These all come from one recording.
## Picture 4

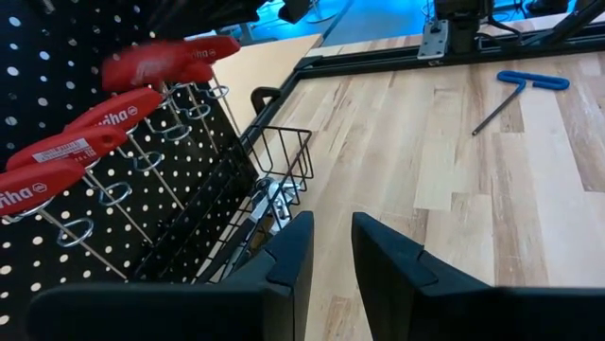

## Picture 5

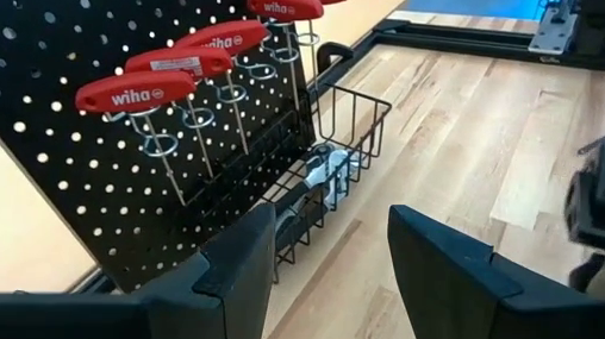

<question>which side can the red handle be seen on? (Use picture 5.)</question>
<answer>Left.</answer>
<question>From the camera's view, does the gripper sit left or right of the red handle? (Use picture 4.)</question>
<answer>Right.</answer>
